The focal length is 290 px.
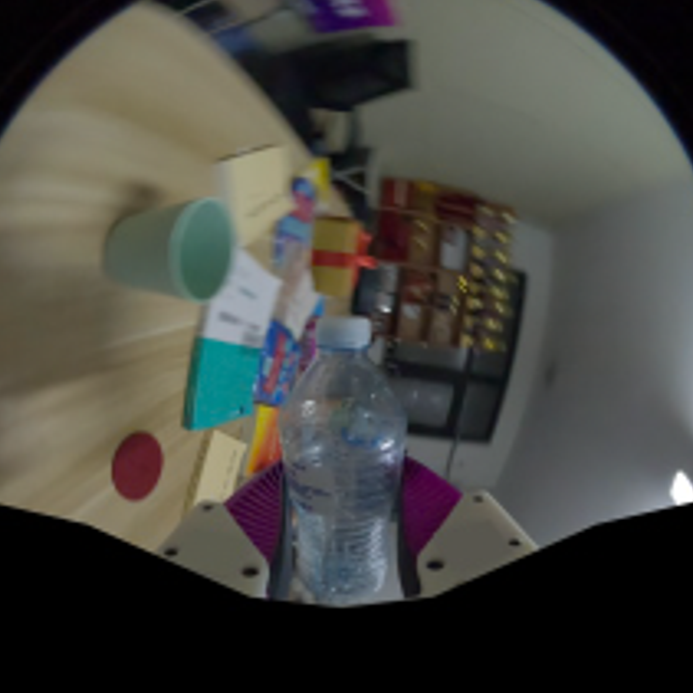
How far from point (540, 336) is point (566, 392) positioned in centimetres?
98.2

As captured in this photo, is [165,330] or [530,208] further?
[530,208]

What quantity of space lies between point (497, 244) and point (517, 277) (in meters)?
0.53

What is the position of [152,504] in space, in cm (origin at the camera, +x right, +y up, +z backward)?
(-25.4, -20.7, -26.5)

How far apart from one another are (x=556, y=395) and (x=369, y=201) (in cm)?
298.5

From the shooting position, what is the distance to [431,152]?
6.793 ft

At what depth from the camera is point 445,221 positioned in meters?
2.90

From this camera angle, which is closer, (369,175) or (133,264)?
(133,264)

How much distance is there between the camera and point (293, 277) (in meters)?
0.62

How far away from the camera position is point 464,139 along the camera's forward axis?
1.69 meters

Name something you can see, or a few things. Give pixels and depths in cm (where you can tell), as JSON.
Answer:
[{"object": "dark red round coaster", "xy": [136, 471], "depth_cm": 24.0}, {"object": "clear plastic water bottle", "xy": [343, 474]}, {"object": "light green cup", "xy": [178, 247]}, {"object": "wooden table", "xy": [90, 162]}]

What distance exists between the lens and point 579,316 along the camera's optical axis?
7.634 feet

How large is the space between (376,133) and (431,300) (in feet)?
6.29

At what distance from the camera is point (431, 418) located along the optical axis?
3662 mm

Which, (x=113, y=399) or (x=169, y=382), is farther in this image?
(x=169, y=382)

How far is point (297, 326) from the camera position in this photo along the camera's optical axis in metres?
0.71

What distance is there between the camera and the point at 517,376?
3.33m

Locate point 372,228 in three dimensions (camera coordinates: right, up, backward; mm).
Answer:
(295, 1318, -3006)
